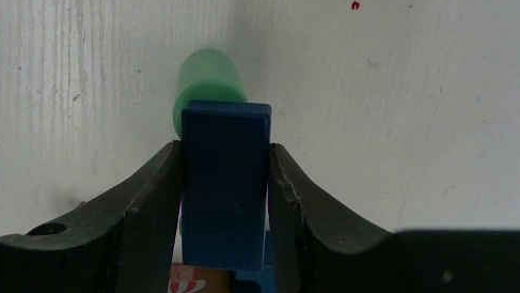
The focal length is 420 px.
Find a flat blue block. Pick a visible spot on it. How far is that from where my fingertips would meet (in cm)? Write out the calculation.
Where the fingertips would meet: pixel (225, 151), depth ~ 14.9 cm
Flat blue block: pixel (224, 163), depth ~ 14.0 cm
Ahead = object depth - fingertip depth = 14.0 - 14.9 = -0.9 cm
Right of the fingertips ~ 0.0 cm
Down from the fingertips ~ 0.3 cm
Distance = sqrt(ahead**2 + right**2 + down**2) = sqrt((-0.9)**2 + 0.0**2 + 0.3**2) = 0.9 cm
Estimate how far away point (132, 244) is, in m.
0.080
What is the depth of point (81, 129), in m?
0.212
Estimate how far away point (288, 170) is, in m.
0.113
